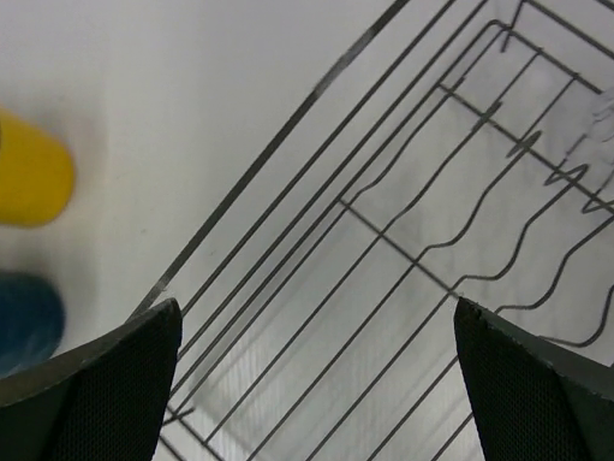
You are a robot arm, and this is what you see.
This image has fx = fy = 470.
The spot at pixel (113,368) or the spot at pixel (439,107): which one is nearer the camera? The spot at pixel (113,368).
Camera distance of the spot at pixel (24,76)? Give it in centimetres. 42.0 centimeters.
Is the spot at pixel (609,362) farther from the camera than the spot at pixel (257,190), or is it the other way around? The spot at pixel (257,190).
